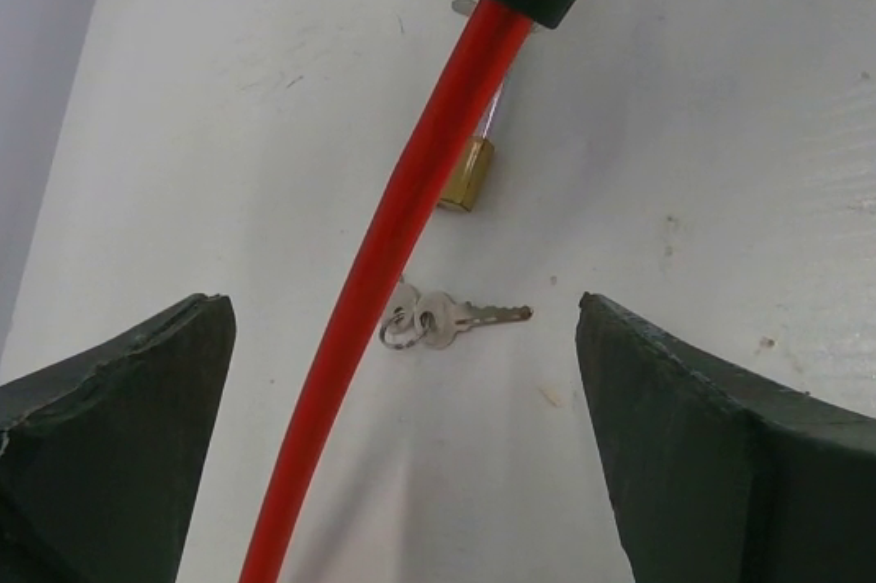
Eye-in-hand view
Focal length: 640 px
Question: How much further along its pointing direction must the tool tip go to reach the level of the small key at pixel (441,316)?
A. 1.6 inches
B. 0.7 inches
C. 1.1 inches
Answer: A

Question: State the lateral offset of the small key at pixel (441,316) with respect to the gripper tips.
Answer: 0.5 inches to the right

